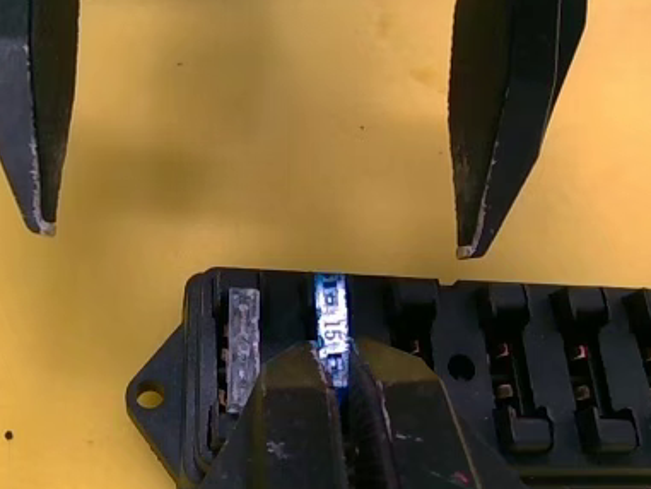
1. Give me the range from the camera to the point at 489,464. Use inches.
2.8 in.
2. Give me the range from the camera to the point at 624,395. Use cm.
12.4 cm.
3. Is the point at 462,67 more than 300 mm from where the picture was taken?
No.
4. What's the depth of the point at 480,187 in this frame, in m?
0.123 m.
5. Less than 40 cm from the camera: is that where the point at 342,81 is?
Yes.
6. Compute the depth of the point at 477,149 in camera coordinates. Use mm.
124 mm.
